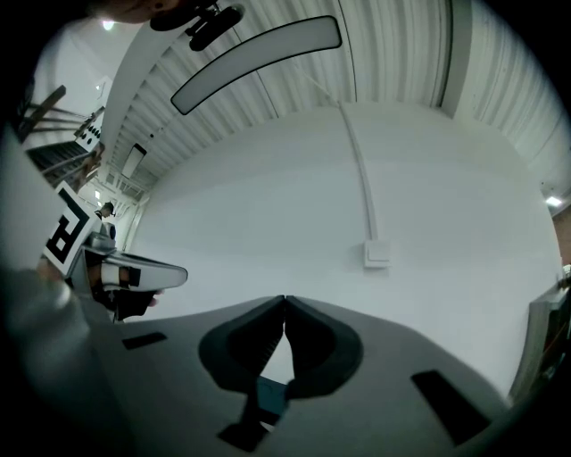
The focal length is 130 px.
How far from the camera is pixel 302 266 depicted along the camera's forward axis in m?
0.490

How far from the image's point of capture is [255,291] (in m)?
0.509

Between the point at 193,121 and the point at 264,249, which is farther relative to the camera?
the point at 193,121

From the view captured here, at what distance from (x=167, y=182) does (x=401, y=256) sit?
2.432 meters

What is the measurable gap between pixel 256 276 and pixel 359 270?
15.58 inches

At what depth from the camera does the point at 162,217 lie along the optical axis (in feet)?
3.556

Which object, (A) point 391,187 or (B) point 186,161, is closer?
(A) point 391,187

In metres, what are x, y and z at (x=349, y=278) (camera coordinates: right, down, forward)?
(0.213, 0.168, 0.420)

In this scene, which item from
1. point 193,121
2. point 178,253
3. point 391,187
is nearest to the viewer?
point 391,187

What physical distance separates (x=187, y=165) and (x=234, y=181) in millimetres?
1108

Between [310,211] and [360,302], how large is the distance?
1.282ft

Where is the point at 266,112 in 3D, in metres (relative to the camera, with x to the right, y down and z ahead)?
(-0.187, -1.063, 0.982)

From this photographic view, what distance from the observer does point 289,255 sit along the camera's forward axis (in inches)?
20.56

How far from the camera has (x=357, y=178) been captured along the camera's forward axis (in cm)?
54.5

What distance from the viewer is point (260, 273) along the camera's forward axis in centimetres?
53.3

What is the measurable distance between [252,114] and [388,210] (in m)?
1.344

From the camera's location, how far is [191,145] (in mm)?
1307

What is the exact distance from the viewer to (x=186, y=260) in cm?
71.9

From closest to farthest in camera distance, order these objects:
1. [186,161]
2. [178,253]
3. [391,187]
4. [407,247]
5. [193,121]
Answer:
1. [407,247]
2. [391,187]
3. [178,253]
4. [193,121]
5. [186,161]

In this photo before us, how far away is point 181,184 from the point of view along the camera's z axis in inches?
46.14

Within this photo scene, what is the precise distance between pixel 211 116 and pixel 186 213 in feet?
3.318

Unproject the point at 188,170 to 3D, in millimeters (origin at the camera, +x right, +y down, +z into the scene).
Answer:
(-1117, -683, 1251)
